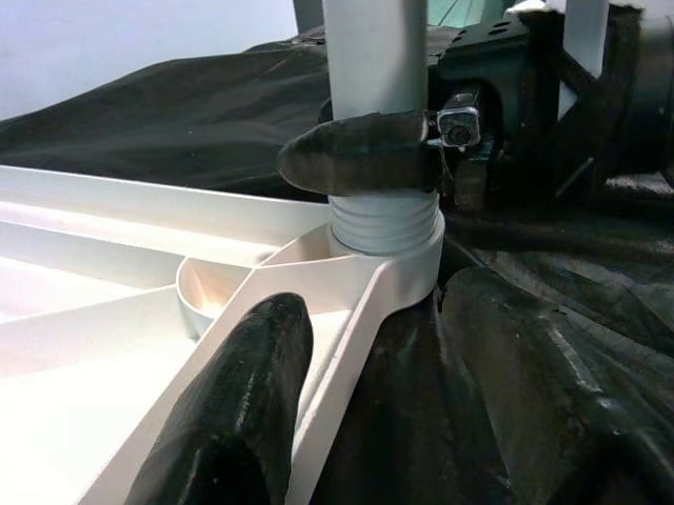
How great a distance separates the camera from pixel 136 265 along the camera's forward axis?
0.679 ft

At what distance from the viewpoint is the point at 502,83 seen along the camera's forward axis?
125mm

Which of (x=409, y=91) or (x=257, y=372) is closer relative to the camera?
(x=257, y=372)

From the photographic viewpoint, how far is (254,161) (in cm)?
30.2

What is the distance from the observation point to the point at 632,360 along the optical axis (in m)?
0.159

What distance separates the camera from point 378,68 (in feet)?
0.465

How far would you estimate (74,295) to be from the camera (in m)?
0.212

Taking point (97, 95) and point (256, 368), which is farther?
point (97, 95)

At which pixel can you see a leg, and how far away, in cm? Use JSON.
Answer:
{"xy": [373, 64], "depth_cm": 14.1}

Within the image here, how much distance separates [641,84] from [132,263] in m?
0.213

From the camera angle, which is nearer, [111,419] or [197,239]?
[111,419]

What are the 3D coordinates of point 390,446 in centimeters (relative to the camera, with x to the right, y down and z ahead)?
(1.6, 6.4, 14.1)

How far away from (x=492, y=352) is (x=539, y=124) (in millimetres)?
82

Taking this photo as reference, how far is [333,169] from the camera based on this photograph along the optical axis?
0.149 metres

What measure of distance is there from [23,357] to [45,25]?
0.422 m

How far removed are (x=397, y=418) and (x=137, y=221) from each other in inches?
7.50

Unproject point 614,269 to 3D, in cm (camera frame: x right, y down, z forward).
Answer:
(12.5, 0.7, 19.3)

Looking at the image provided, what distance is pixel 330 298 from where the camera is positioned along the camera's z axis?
0.182 m
